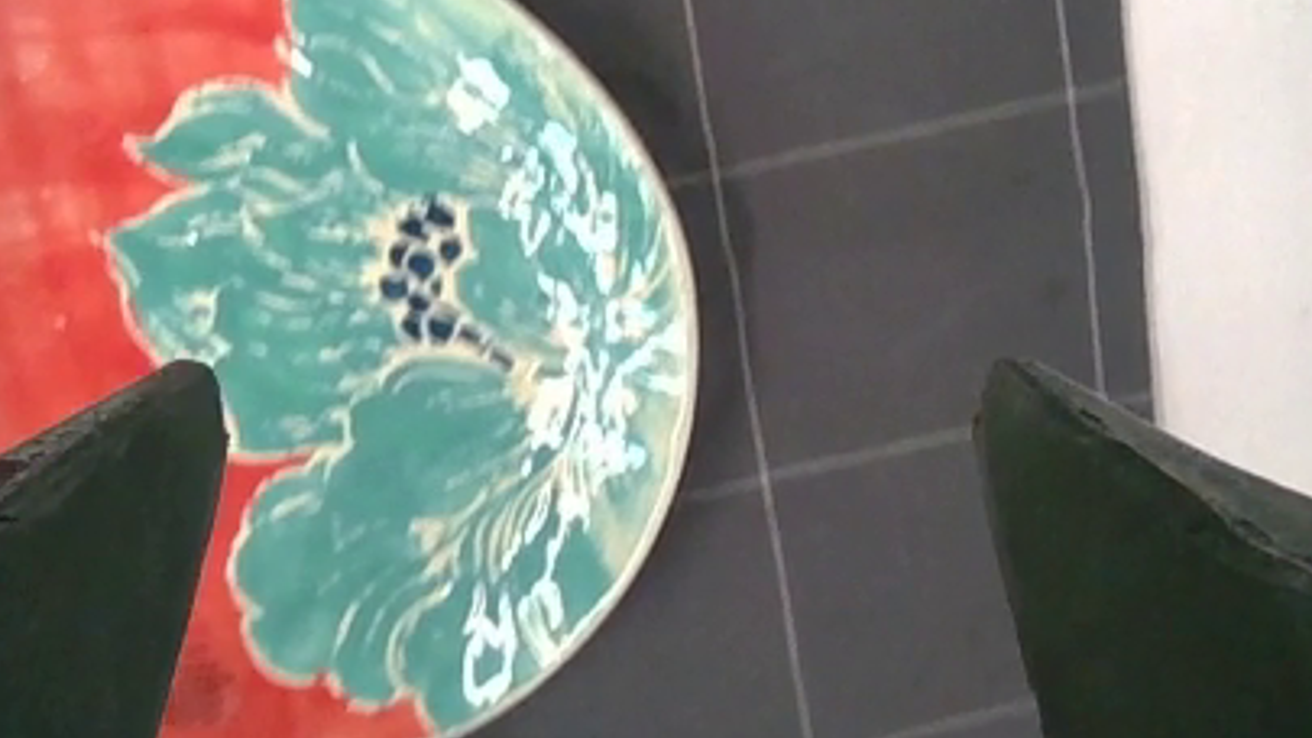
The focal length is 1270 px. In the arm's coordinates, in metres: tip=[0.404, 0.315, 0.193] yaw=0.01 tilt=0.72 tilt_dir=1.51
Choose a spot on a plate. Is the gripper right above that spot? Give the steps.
Plate: at (254, 140)
Spot straight below the gripper: (557, 196)
Gap right in the image: about -0.074 m
Gap up in the image: about 0.014 m
Image right, in the arm's axes = (cos(yaw), sin(yaw)) = (cos(0.01), sin(0.01)) = (1.000, 0.010)
Image up, in the arm's axes = (-sin(yaw), cos(yaw)) = (-0.010, 1.000)
Move = gap right * image right + gap up * image up = -0.074 * (1.000, 0.010) + 0.014 * (-0.010, 1.000) = (-0.074, 0.013) m
Goal = tip + move = (0.404, 0.315) + (-0.074, 0.013) = (0.330, 0.328) m
Length of the move = sqrt((-0.074)^2 + 0.013^2) = 0.075 m
Lined up (within 0.02 m)? 0.075 >= 0.02, so no
